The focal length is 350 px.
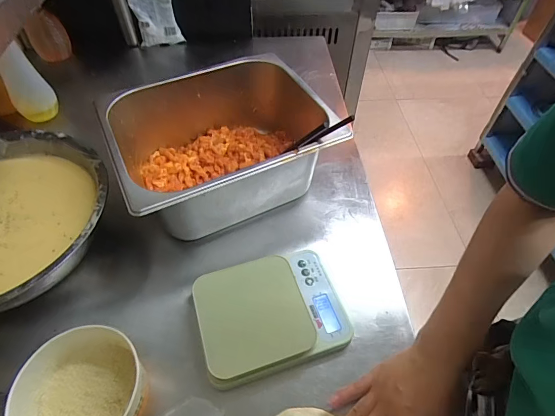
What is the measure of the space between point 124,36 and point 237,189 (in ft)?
2.39

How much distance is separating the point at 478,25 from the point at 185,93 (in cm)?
247.6

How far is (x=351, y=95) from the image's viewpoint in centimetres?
124.6

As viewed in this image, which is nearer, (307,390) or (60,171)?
(307,390)

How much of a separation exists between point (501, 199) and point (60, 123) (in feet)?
2.77

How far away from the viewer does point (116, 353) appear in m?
0.44

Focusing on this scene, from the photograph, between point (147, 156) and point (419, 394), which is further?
point (147, 156)

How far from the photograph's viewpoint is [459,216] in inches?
65.09

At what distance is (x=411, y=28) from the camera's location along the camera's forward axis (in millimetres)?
2305

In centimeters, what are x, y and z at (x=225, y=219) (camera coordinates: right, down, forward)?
(-8.1, 1.8, 55.2)

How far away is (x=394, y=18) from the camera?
2.24 m

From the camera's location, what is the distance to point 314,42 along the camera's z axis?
3.216 feet

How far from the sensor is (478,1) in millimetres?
2158

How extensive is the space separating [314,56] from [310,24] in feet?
0.41

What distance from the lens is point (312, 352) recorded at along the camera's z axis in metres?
0.45

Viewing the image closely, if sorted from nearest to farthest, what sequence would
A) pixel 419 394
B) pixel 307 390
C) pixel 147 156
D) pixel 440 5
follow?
1. pixel 419 394
2. pixel 307 390
3. pixel 147 156
4. pixel 440 5

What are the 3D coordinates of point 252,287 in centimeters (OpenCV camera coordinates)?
(-3.4, 10.8, 48.3)

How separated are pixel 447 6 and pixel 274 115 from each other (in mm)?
2061

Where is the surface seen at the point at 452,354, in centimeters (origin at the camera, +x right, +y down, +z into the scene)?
(18.9, 15.9, 38.4)

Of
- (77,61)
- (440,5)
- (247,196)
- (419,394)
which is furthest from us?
(440,5)

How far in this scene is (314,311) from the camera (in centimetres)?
48.0

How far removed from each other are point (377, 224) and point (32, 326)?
57.8cm

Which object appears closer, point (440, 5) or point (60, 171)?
point (60, 171)
